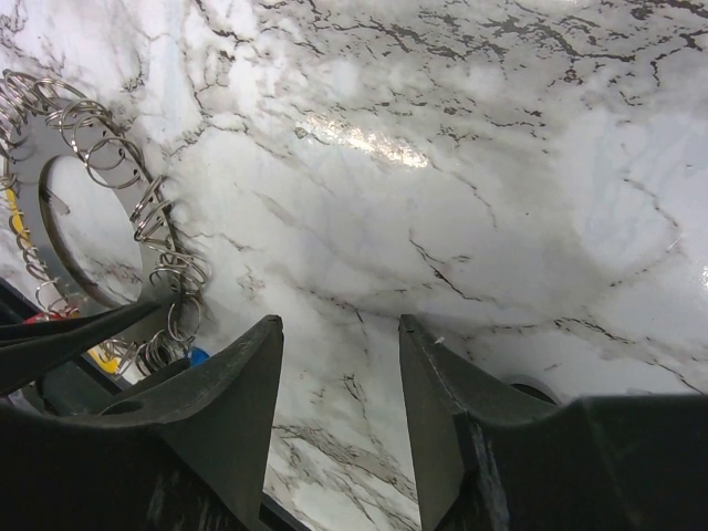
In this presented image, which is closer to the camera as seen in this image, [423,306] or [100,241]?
[423,306]

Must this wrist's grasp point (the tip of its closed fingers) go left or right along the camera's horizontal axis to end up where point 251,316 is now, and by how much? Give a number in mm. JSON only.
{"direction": "left", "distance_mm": 41}

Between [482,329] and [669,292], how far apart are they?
5.1 centimetres

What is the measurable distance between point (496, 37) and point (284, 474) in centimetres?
22.6

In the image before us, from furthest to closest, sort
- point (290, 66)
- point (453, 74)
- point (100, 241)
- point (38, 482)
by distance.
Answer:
point (100, 241)
point (290, 66)
point (453, 74)
point (38, 482)

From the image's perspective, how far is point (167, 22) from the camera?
15.3cm

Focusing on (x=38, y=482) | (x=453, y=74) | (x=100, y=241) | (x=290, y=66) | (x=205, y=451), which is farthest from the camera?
(x=100, y=241)

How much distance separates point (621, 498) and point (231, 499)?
3.13 inches

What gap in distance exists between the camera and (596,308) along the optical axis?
0.117 metres

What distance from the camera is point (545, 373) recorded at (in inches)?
5.21

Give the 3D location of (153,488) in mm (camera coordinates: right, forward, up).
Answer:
(-27, 57, -29)

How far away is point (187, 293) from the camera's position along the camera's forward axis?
0.213 meters

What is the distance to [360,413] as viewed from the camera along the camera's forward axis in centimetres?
18.4

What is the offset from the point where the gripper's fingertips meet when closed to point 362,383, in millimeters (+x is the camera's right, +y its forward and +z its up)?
(8, 27, -27)

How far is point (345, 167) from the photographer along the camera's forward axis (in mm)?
140

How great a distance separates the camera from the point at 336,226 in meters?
0.151

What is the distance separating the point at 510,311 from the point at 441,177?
4.5 cm

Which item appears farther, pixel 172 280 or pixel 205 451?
pixel 172 280

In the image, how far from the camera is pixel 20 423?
0.039 m

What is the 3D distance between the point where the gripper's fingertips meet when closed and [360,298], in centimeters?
1.5

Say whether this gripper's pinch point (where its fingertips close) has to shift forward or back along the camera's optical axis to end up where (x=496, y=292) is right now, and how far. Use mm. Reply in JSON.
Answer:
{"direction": "back", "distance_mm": 19}

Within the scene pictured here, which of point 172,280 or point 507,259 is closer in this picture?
point 507,259

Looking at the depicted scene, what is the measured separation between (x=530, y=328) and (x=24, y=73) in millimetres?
257

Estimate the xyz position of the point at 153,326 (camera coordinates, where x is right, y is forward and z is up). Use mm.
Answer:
(-110, 233, -32)

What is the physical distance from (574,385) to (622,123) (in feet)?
0.246

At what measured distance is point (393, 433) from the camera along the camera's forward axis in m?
0.178

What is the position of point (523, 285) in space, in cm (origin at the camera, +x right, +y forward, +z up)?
(4.8, 12.5, -0.5)
